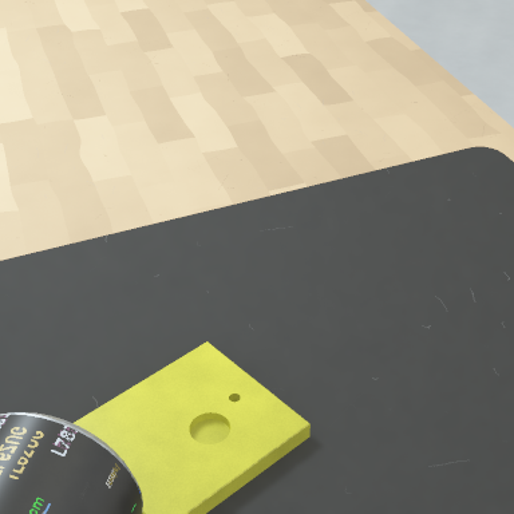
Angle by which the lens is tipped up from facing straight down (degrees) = 52
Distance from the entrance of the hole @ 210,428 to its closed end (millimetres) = 5
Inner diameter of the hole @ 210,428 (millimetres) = 19
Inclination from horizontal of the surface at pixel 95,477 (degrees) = 46
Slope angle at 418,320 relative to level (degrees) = 0
